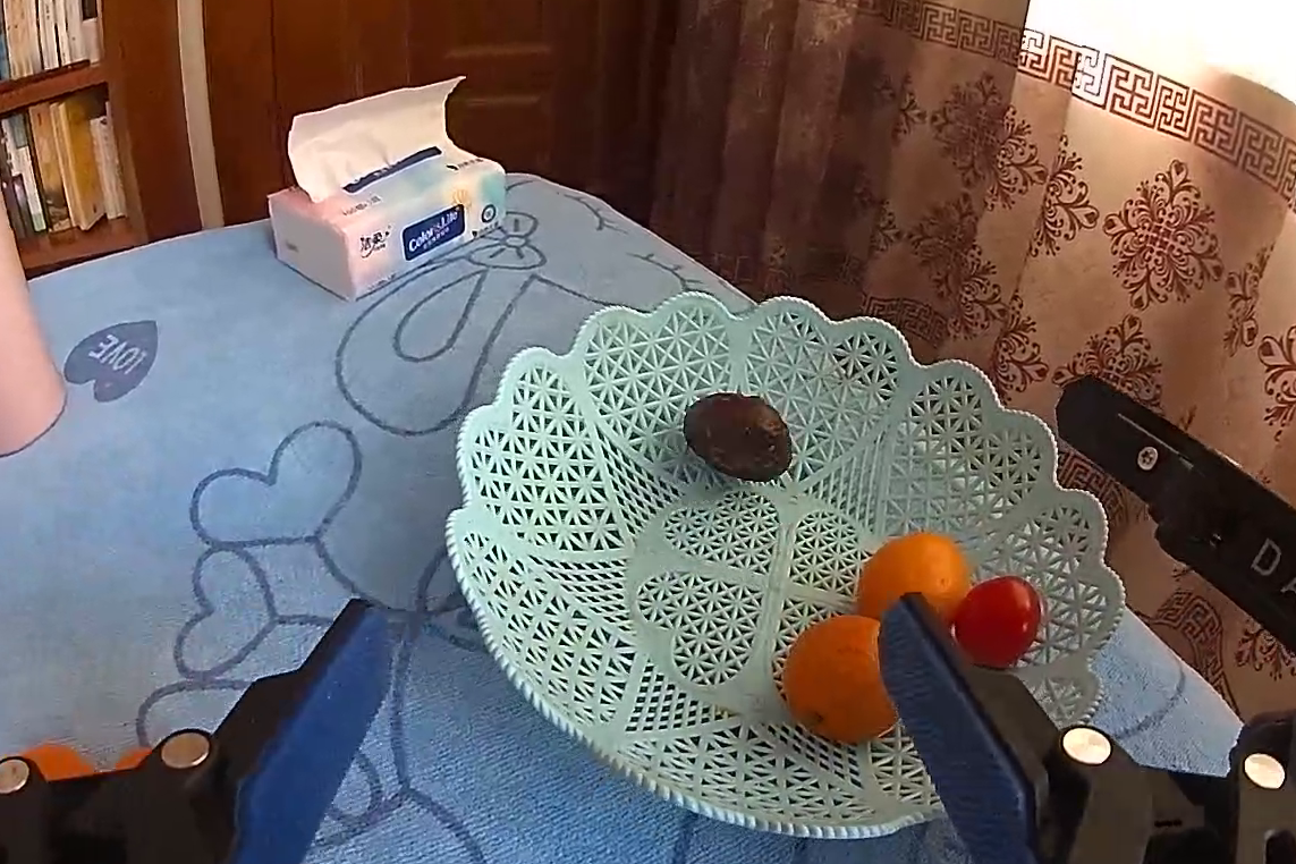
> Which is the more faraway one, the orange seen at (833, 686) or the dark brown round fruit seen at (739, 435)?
The dark brown round fruit is more distant.
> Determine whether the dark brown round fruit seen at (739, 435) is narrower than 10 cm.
Yes.
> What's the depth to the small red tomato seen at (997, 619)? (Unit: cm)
Approximately 18.4 cm.
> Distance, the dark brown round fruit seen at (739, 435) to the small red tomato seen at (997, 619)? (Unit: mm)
roughly 116 mm
